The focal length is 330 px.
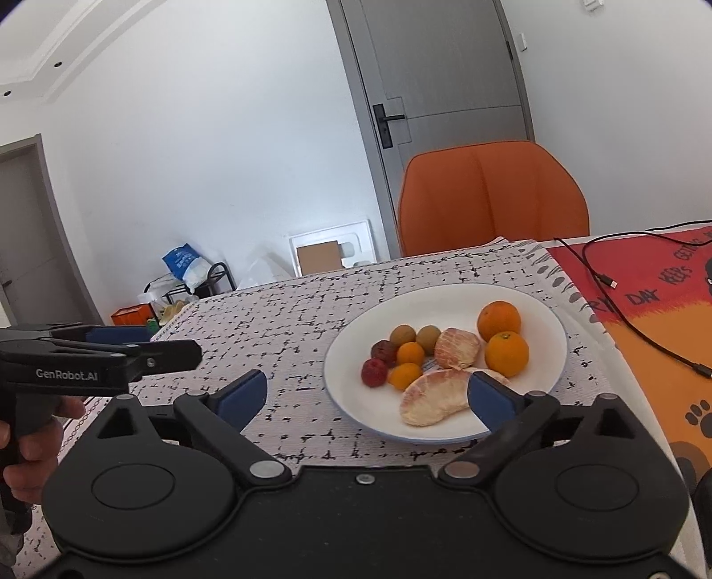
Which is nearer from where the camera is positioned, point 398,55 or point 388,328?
point 388,328

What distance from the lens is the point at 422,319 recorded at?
33.8 centimetres

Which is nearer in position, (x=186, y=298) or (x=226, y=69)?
(x=226, y=69)

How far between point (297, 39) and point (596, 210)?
1618 mm

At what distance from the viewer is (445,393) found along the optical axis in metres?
0.234

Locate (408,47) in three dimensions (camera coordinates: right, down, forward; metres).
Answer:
(0.210, -1.216, 1.302)

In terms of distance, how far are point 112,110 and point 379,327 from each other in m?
2.476

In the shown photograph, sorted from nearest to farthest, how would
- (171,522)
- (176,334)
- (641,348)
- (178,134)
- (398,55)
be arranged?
(171,522) < (641,348) < (176,334) < (398,55) < (178,134)

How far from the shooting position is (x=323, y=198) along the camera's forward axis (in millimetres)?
1719

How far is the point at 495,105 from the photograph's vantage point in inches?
54.37

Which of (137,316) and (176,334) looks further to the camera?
(137,316)

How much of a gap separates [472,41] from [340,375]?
1738 mm

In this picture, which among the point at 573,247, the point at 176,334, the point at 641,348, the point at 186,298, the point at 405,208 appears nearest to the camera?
the point at 641,348

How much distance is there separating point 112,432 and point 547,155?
889 millimetres

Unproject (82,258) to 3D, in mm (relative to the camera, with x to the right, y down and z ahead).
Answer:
(-2294, -286, 1950)

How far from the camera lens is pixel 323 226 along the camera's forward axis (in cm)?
178.8

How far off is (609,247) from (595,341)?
10.62 inches

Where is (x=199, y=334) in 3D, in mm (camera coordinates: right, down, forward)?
(-262, 64, 477)

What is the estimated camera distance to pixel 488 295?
1.047 ft

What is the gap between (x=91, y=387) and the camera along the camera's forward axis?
110 mm

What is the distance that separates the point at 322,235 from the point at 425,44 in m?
1.173

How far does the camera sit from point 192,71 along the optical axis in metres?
1.419

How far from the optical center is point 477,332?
30.8 centimetres
